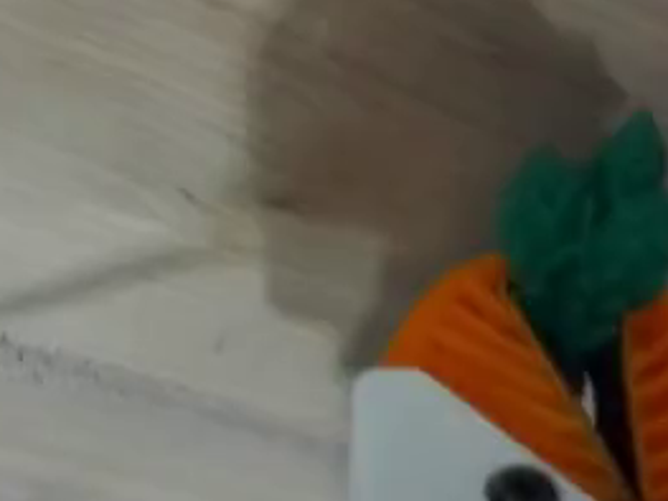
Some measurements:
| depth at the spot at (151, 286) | 20.1 cm |
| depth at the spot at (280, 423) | 22.6 cm |
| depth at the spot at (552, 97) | 18.5 cm |
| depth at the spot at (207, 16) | 16.9 cm |
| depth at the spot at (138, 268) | 19.9 cm |
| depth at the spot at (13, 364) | 21.2 cm |
